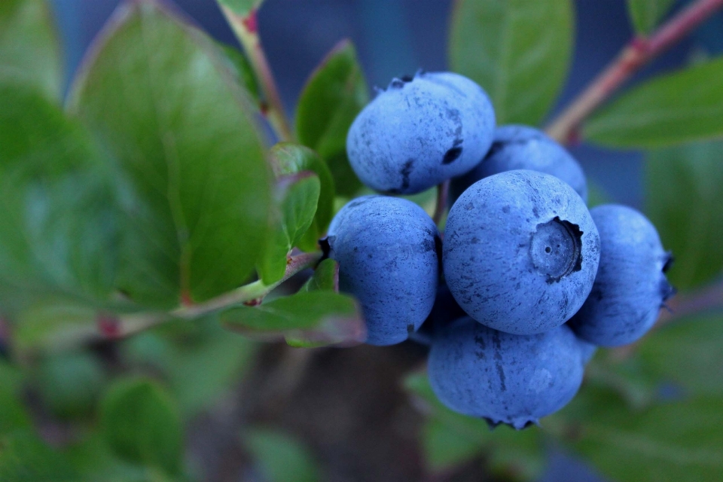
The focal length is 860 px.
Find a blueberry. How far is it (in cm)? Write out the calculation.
Location: (520, 251)
Edges: (514, 172), (527, 333)
Span in the image = √((527 - 514)² + (333 - 172)²) = 162 px
Actual span ≈ 1.4 cm
Distance = focal length · actual span / span in the image = 860 · 1.4 / 162 = 7.4 cm
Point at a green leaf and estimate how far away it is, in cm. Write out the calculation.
Location: (334, 112)
Edges: (337, 44), (337, 189)
Span in the image = 189 - 44 = 145 px
Actual span ≈ 1.7 cm
Distance = focal length · actual span / span in the image = 860 · 1.7 / 145 = 10.1 cm
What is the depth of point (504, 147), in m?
0.092
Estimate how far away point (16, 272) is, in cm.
7.3
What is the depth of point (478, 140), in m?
0.087
